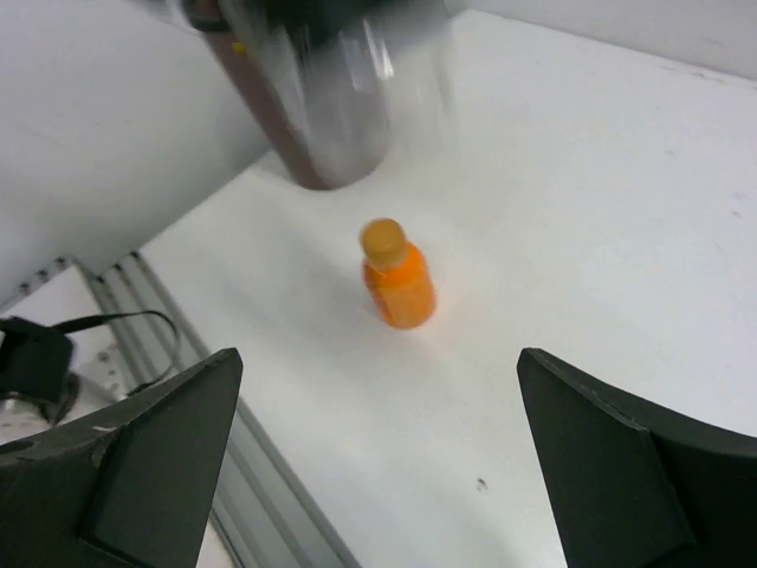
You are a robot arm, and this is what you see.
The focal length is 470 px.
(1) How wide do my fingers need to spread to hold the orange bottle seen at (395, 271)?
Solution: The real-world width of the orange bottle seen at (395, 271) is close to 5.7 cm.
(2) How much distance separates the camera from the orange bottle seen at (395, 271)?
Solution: From where the picture was taken, the orange bottle seen at (395, 271) is about 41.9 cm away.
